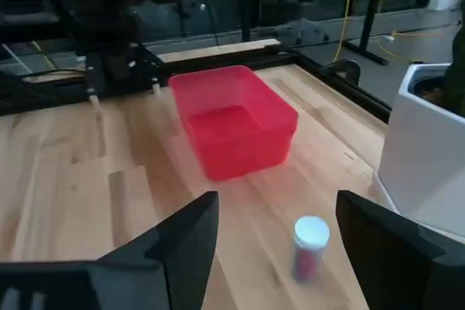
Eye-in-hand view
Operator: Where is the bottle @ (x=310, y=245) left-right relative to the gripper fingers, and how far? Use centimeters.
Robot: right: 3.0 cm
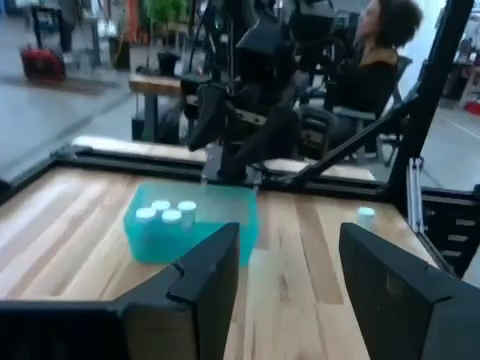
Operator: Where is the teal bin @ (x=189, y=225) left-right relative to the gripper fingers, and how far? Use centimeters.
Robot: left: 11.8 cm
